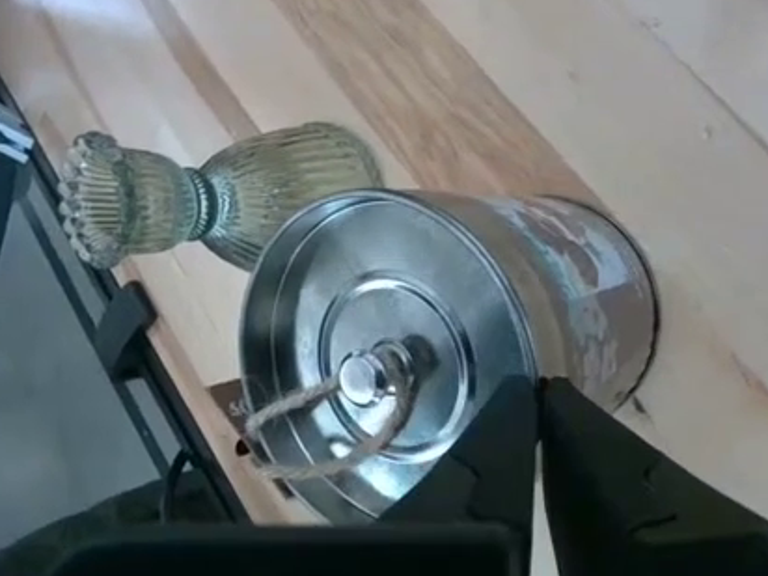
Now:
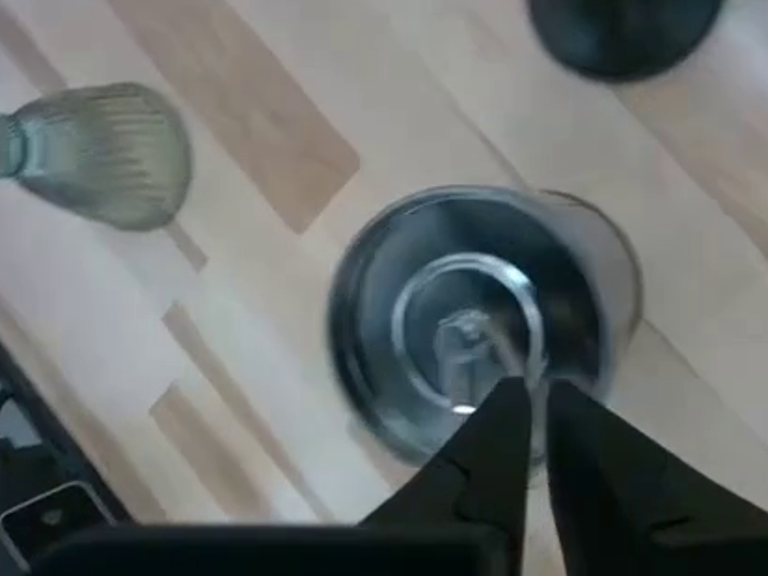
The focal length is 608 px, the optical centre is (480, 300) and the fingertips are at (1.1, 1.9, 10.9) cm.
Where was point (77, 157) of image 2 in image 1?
[262, 211]
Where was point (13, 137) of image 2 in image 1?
[201, 194]
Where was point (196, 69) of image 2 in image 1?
[398, 101]
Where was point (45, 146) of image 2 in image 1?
[232, 202]
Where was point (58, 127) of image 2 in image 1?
[246, 180]
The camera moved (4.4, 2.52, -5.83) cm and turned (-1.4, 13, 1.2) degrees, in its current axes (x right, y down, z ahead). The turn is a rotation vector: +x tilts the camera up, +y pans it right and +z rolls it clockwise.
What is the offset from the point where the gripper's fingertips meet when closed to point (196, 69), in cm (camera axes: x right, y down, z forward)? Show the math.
Match in image 1: (398, 101)
Lens distortion: small
Without the rotation = (398, 101) rotated by (1.4, -13, -1.2) degrees = (244, 75)
Parallax in x = 244 - 196 = 48 px
Pixels from centre = 244 - 480 = -236 px
Depth = (focal length * move right - pixels from centre * move ahead) / parallax = (608 * 4.4 - (-236) * (-5.83)) / 48 = (2675.2 - 1375.88) / 48 = 1299.32 / 48 = 27.1 cm
Right of the camera: about -12.8 cm
Down from the camera: about -10.4 cm
From the fingertips = (right, down, depth) - fingertips = (-12.8, -10.4, 27.1) - (1.1, 1.9, 10.9) = (-13.9, -12.3, 16.2) cm
If I closed now, would that point be between the fingertips? no
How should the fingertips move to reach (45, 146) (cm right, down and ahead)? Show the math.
Match in image 1: (232, 202)
Lens distortion: small
Without the rotation = (232, 202) rotated by (1.4, -13, -1.2) degrees = (47, 180)
Parallax in y = 180 - 146 = 34 px
Pixels from centre = 180 - 300 = -120 px
Depth = (focal length * move down - pixels from centre * move ahead) / parallax = (608 * 2.52 - (-120) * (-5.83)) / 34 = (1532.16 - 699.6) / 34 = 832.56 / 34 = 24.5 cm
Right of the camera: about -17.8 cm
Down from the camera: about -6.3 cm
From the fingertips = (right, down, depth) - fingertips = (-17.8, -6.3, 24.5) - (1.1, 1.9, 10.9) = (-18.9, -8.2, 13.6) cm
If I closed now, would that point be between the fingertips? no
